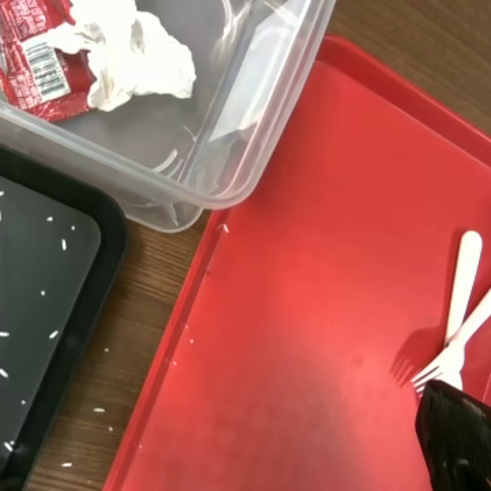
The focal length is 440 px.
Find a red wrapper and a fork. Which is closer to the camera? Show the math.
Red wrapper: pixel (44, 81), depth ≈ 24.4 cm
Fork: pixel (443, 368), depth ≈ 32.8 cm
Comparison: 24.4 < 32.8
Closer: red wrapper
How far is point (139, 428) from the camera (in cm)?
27.4
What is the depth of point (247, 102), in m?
0.225
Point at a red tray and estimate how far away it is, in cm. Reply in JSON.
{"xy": [277, 407], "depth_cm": 30.6}
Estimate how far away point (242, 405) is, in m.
0.297
